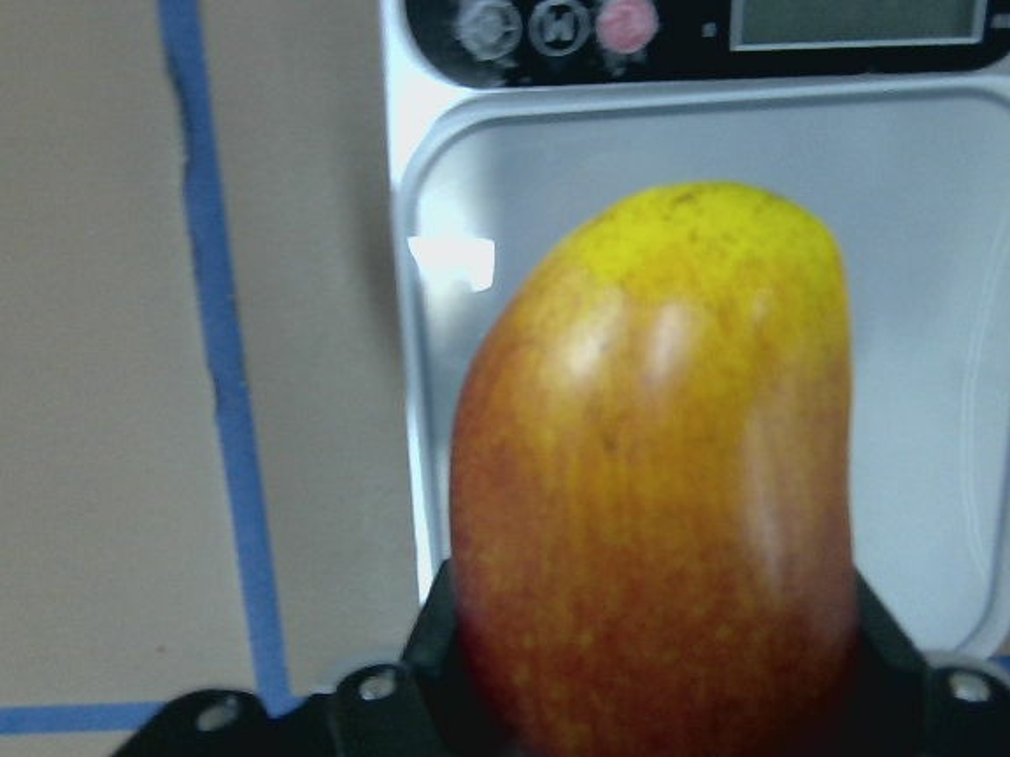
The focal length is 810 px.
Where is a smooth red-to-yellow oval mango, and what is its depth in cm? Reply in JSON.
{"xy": [653, 563], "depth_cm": 11.5}
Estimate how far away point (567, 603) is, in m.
0.12
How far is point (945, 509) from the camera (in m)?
0.22
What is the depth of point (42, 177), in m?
0.20
